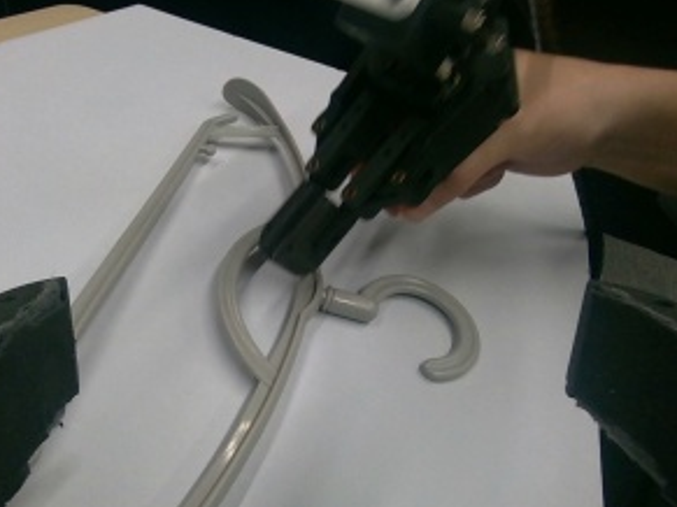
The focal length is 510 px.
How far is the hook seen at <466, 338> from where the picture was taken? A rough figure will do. 27 centimetres
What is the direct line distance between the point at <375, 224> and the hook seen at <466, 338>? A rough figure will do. 10 centimetres
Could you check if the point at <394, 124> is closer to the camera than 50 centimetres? yes
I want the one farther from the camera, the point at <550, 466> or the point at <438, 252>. the point at <438, 252>
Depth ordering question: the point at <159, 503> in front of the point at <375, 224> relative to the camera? yes
